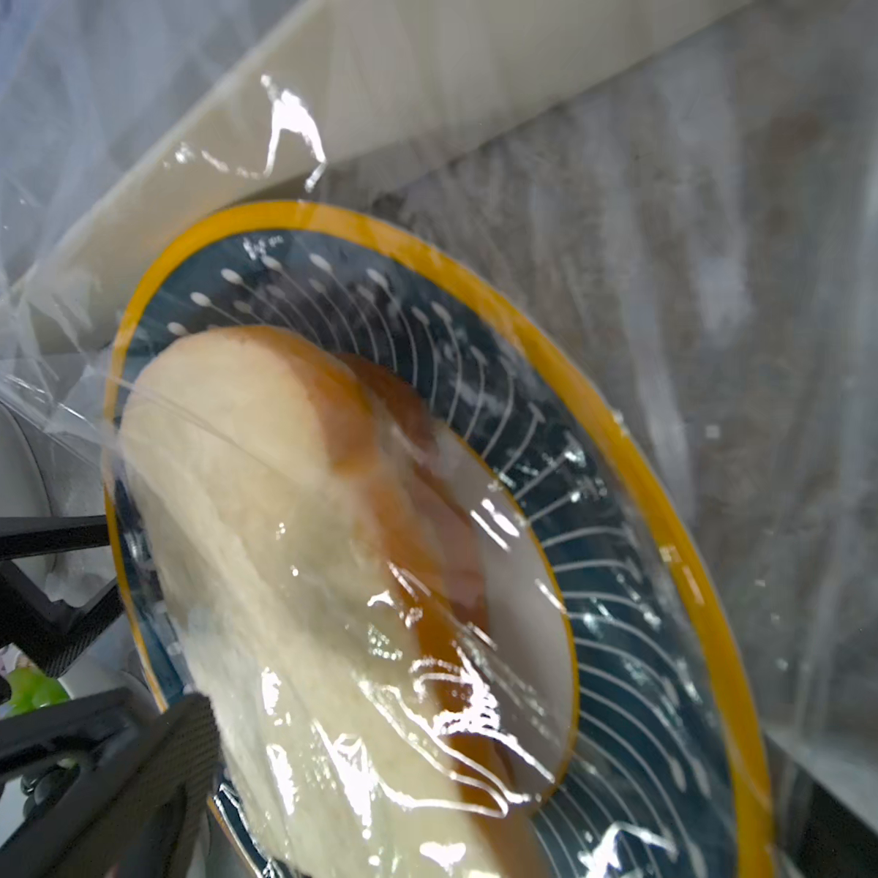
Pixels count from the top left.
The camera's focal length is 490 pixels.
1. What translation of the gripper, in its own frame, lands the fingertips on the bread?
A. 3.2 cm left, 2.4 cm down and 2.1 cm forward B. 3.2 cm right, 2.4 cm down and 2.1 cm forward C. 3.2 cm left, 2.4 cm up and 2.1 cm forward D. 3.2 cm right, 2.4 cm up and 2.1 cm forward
C. 3.2 cm left, 2.4 cm up and 2.1 cm forward
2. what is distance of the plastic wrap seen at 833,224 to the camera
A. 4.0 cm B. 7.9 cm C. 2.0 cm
B. 7.9 cm
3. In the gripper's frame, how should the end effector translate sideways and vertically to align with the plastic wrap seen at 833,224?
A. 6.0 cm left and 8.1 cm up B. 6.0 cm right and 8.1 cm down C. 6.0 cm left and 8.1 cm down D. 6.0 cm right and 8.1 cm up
D. 6.0 cm right and 8.1 cm up
